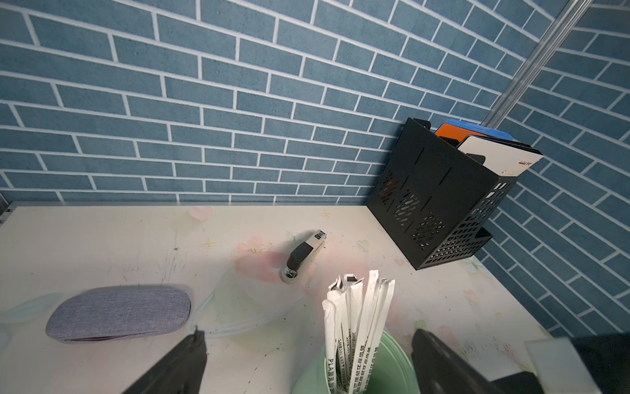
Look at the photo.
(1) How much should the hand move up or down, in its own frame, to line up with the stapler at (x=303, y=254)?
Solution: down 18.0 centimeters
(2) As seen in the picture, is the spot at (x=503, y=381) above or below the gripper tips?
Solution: below
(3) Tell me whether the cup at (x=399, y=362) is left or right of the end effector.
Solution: right
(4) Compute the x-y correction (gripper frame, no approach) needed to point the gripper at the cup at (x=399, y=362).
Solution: right 9.7 centimeters, then down 15.1 centimeters
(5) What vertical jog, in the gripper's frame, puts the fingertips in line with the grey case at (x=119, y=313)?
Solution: down 17.0 centimeters
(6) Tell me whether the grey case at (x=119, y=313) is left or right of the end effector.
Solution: left
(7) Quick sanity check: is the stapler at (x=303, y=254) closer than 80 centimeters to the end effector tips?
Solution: yes
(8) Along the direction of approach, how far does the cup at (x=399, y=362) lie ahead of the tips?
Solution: 7.8 centimeters
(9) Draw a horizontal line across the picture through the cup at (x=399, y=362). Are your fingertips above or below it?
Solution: above
